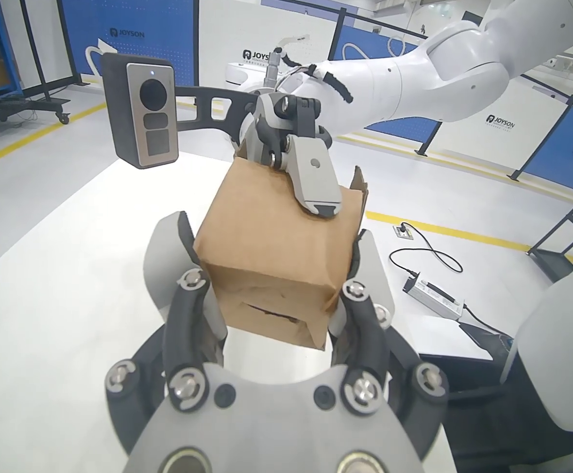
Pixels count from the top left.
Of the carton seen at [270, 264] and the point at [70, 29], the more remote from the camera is the point at [70, 29].
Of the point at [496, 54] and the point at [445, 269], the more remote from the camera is the point at [445, 269].
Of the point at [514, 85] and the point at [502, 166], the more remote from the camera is the point at [502, 166].
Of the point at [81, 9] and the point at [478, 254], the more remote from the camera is the point at [81, 9].
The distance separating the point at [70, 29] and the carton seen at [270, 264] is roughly 3.8 m.
